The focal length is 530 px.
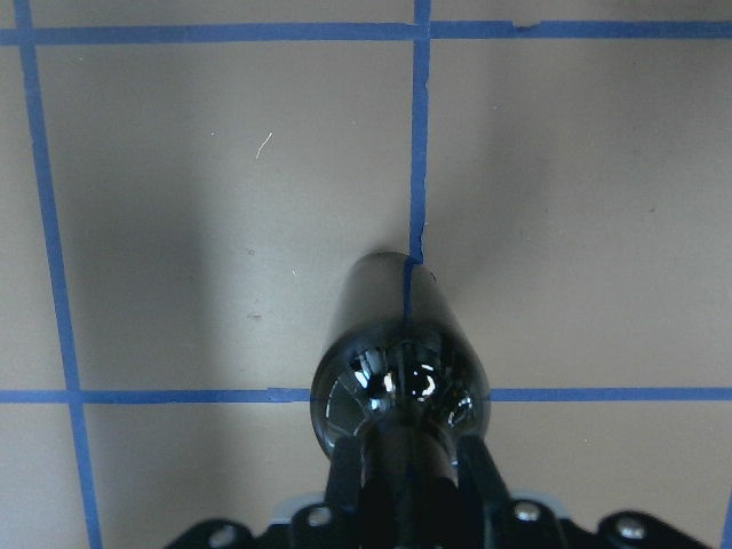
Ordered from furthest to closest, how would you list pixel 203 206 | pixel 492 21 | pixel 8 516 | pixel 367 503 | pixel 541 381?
pixel 8 516 → pixel 541 381 → pixel 203 206 → pixel 492 21 → pixel 367 503

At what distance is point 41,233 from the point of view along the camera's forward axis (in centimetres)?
34.9

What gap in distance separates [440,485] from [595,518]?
1.064 feet

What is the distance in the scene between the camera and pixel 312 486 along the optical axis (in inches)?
15.42

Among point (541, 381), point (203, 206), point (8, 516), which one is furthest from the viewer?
point (8, 516)

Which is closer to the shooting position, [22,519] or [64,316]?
[64,316]

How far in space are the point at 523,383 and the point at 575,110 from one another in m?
0.185

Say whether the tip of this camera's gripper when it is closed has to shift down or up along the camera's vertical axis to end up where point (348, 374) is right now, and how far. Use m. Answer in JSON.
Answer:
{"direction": "up", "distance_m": 0.021}

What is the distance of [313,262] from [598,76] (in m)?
0.213

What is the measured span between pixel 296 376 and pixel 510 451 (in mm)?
164

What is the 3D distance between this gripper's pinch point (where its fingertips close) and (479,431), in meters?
0.047

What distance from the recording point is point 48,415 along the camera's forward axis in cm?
38.0

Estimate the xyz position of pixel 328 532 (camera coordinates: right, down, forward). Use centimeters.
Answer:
(-0.9, 5.3, 10.7)

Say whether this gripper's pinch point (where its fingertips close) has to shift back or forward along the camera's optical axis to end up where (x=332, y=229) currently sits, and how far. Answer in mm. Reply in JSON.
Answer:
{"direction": "forward", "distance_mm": 187}

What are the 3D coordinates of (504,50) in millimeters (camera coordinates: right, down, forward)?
(80, -134, 321)

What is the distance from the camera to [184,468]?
15.30 inches

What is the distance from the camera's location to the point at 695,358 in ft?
1.201

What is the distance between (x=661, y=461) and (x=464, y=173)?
25.7 centimetres

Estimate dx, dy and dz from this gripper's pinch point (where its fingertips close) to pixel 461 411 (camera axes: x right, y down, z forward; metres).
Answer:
(0.021, -0.010, 0.031)

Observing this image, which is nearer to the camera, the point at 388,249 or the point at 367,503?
the point at 367,503

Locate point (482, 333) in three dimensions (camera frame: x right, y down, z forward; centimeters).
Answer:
(7.5, 4.3, 36.3)

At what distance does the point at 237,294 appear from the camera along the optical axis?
0.358 m

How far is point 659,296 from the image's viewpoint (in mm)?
356

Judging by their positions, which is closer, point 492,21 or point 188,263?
point 492,21

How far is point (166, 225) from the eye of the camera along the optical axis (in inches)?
13.68

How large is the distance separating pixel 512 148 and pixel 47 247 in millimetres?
312

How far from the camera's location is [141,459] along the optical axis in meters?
0.387
